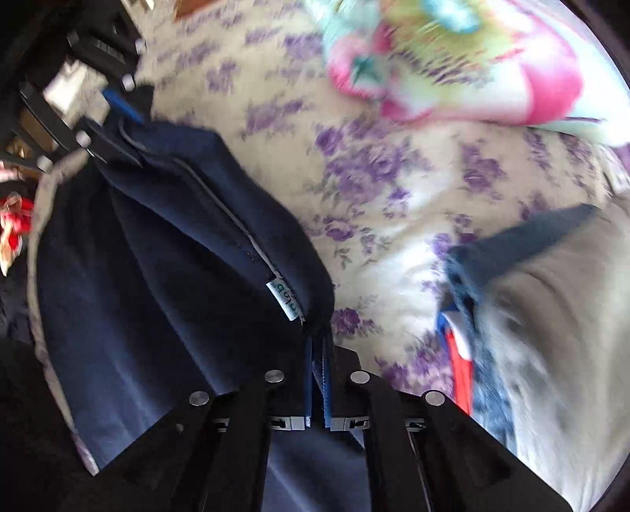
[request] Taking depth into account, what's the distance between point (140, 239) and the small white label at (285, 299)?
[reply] 4.2 in
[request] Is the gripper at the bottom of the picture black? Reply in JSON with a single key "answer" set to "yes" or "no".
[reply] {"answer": "yes"}
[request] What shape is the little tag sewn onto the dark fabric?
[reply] The tag is a small rectangle.
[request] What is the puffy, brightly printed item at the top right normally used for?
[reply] It looks like a pillow, which is normally used to rest your head on.
